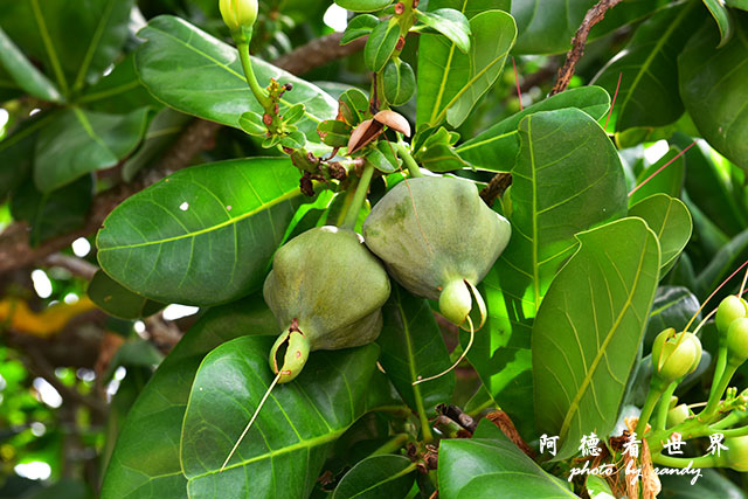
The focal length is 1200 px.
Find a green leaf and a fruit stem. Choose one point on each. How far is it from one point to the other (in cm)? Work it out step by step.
Green leaf: at (542, 240), depth ~ 85.6 cm
Fruit stem: at (254, 78), depth ~ 79.1 cm
Difference across the image ~ 22.6 cm
Depth difference = 85.6 - 79.1 = 6.5 cm
Total distance = sqrt(difference across the image**2 + depth difference**2) = sqrt(22.6**2 + 6.5**2) = 23.5 cm
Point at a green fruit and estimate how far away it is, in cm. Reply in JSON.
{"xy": [324, 296], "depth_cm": 76.9}
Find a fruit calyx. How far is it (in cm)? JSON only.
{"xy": [290, 353], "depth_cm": 77.1}
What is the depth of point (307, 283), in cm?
77.5
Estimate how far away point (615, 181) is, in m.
0.833
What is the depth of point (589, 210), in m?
0.842
